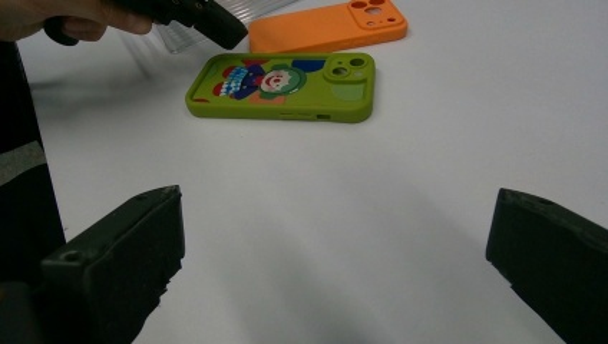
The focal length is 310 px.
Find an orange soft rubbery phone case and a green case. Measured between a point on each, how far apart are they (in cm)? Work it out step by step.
Orange soft rubbery phone case: at (360, 23), depth ~ 29.8 cm
Green case: at (307, 86), depth ~ 25.0 cm
Gap in the image plane ~ 9.0 cm
Depth gap = 29.8 - 25.0 = 4.8 cm
Distance = sqrt(gap in the image plane**2 + depth gap**2) = sqrt(9.0**2 + 4.8**2) = 10.2 cm
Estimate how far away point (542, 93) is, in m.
0.23
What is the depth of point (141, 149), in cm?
24.7
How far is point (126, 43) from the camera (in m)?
0.36
